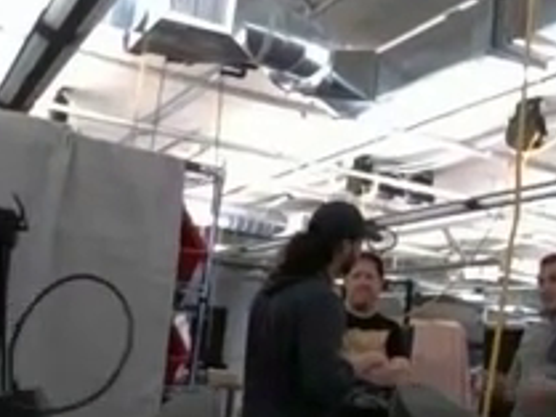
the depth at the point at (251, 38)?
It's roughly 4217 millimetres from the lens.
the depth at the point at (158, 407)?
It's roughly 2452 millimetres from the lens.
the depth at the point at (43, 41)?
It's roughly 3361 millimetres from the lens.
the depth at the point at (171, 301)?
It's roughly 2506 millimetres from the lens.
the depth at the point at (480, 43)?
It's roughly 4304 millimetres from the lens.
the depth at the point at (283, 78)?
It's roughly 4570 millimetres from the lens.
